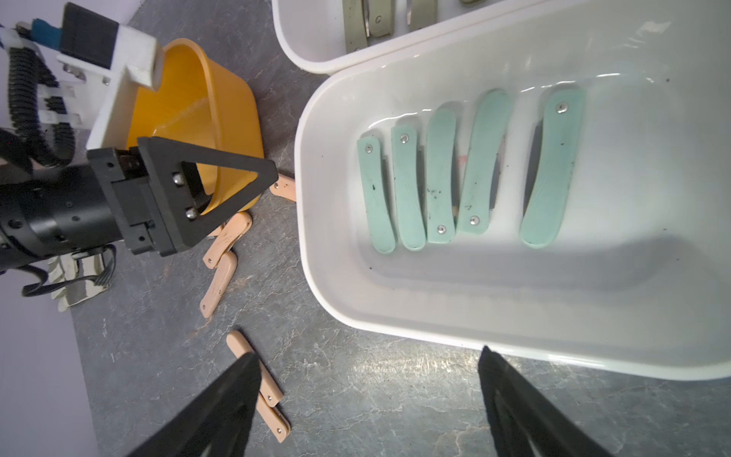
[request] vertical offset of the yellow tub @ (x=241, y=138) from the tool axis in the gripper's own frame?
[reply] 4.6cm up
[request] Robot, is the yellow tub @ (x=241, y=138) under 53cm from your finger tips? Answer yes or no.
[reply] Yes
